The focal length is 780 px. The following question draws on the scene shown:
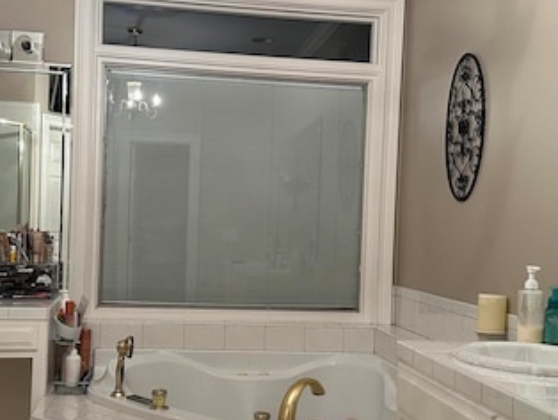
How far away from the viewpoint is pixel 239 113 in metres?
3.88

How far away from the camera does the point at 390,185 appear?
3884 mm

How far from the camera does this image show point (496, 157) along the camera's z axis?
9.20 ft

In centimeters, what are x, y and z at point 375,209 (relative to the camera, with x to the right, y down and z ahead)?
(48, 0, 389)

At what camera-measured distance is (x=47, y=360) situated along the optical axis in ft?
10.5

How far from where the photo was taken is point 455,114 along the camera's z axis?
3.18m

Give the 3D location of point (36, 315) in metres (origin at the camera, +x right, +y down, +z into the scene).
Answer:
(-1.00, 0.44, 3.17)

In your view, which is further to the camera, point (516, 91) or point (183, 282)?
point (183, 282)

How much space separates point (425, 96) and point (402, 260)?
31.3 inches

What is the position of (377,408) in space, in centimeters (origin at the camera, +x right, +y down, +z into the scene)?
(44, 88, 344)

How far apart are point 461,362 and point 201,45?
2.40m

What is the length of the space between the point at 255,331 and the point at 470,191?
1.27 meters

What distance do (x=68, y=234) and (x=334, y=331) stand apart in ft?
4.45

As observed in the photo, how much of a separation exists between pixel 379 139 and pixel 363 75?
0.33 meters

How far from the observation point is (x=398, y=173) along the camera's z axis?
3.88 meters

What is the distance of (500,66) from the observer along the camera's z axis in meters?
2.80

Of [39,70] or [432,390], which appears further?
[39,70]

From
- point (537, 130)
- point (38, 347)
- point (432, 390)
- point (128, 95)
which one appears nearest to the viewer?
point (432, 390)

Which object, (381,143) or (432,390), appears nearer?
(432,390)

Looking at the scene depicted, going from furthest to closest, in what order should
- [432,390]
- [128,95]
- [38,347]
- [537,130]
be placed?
[128,95] > [38,347] > [537,130] > [432,390]

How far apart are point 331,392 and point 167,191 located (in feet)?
4.11

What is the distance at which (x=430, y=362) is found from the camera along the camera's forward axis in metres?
1.96

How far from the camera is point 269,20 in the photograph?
3.89m
